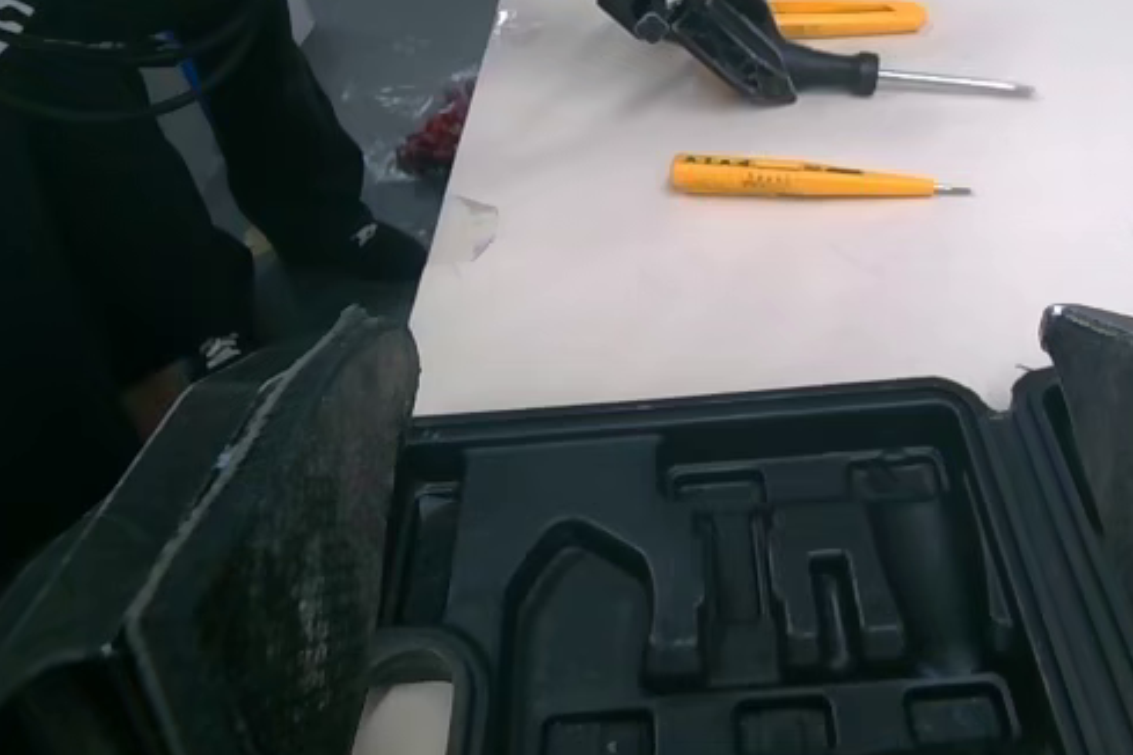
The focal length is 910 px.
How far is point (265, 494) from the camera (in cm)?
6.3
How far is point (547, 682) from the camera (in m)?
0.234
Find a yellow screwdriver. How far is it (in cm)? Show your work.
Position in the image: (717, 174)
Edges: (670, 172), (969, 190)
Size in pixels = sqrt((969 - 670)**2 + (190 - 172)**2) = 300 px
Actual size ~ 12.3 cm
Distance = focal length * actual size / size in pixels = 910 * 12.3 / 300 = 37.3 cm
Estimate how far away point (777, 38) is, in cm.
42.1
